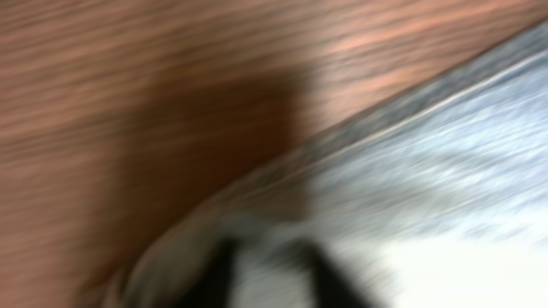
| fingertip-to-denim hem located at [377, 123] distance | 2.3 in |
